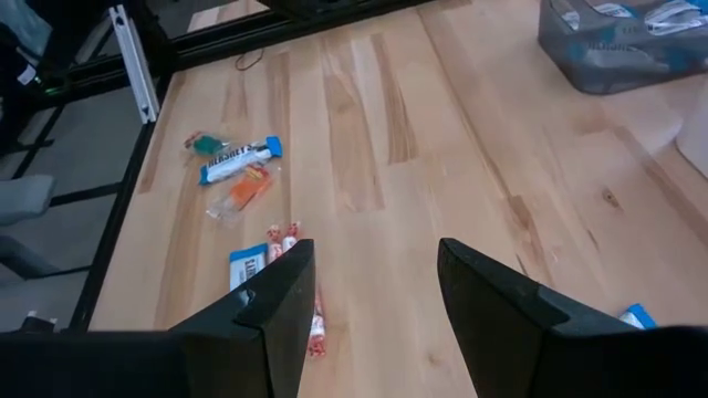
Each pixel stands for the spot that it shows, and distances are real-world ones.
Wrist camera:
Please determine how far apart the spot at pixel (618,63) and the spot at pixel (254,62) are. roughly 16.9 inches
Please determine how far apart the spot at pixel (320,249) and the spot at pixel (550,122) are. roughly 9.5 inches
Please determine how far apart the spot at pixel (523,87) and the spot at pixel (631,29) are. roughly 3.7 inches
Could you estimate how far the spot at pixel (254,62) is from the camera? roughly 20.1 inches
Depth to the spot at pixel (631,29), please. roughly 12.1 inches
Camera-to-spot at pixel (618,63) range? roughly 12.6 inches
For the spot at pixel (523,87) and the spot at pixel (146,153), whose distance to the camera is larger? the spot at pixel (146,153)
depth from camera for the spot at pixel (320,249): roughly 12.1 inches
